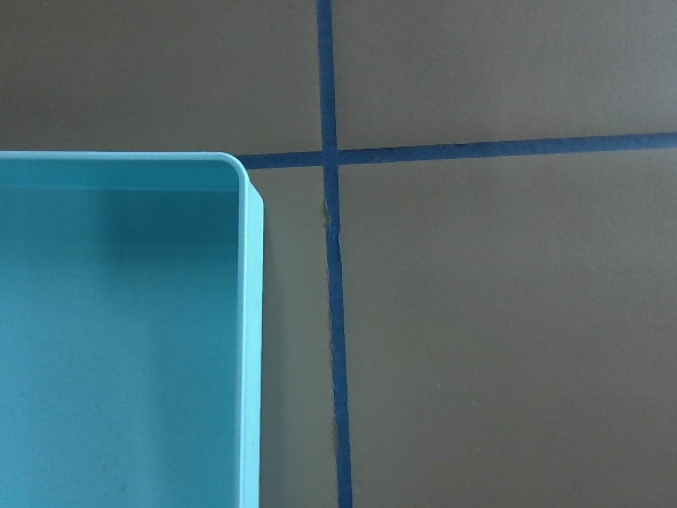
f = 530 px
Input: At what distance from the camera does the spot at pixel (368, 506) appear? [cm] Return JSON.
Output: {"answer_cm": 37.3}
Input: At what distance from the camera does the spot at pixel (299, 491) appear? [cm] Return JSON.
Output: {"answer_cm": 37.4}
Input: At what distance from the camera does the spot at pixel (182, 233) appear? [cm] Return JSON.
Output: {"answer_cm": 37.0}
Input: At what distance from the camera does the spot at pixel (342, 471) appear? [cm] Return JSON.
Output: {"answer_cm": 37.3}
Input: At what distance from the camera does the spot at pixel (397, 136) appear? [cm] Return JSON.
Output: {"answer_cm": 36.6}
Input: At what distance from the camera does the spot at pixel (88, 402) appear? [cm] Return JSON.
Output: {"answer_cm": 37.4}
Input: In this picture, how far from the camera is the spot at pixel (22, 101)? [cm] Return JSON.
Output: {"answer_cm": 37.3}
